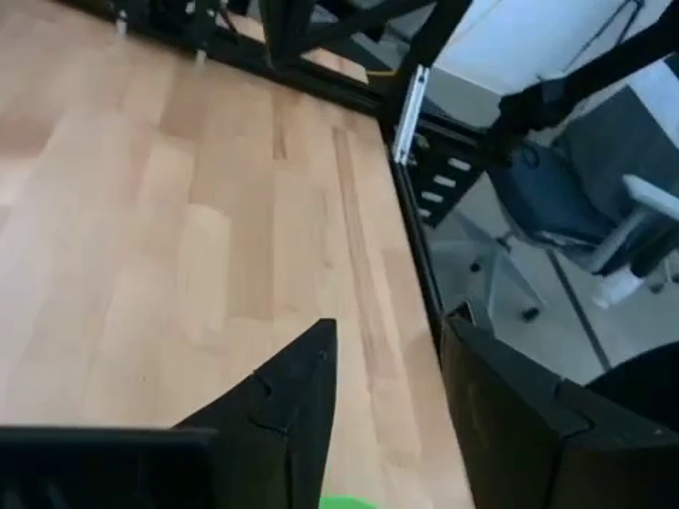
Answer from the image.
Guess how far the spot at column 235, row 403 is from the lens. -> 6.5 cm
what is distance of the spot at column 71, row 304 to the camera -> 35.8 cm
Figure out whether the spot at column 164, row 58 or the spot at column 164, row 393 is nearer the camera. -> the spot at column 164, row 393
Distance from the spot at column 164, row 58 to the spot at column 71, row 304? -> 39.1 cm
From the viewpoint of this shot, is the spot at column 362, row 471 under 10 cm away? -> no
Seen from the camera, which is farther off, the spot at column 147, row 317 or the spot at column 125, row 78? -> the spot at column 125, row 78
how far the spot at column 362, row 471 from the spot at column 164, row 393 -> 16.2 cm
